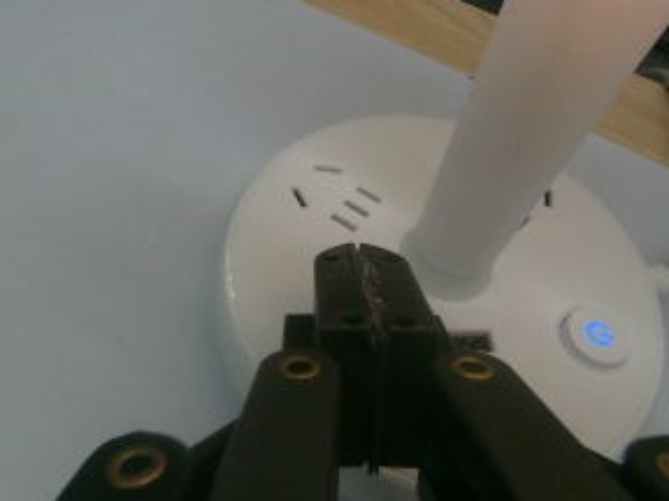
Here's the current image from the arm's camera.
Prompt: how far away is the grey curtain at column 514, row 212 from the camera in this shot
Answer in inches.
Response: I don't see the grey curtain anywhere in the frame.

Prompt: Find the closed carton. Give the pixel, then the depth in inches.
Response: I can't answer that: there isn't a closed carton in the photo.

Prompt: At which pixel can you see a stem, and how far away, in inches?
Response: column 533, row 124, 3 in

